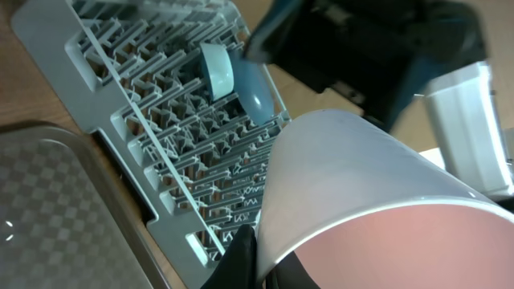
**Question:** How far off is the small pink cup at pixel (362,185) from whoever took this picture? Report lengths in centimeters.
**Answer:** 6.1

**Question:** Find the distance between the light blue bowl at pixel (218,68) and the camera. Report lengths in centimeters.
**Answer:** 49.9

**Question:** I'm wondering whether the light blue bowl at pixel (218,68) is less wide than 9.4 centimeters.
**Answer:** yep

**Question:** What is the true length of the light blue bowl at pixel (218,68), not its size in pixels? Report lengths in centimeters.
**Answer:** 10.3

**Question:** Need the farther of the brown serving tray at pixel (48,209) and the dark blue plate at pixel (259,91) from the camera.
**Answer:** dark blue plate

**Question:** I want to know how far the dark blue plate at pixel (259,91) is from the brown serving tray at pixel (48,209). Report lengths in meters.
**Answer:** 0.436

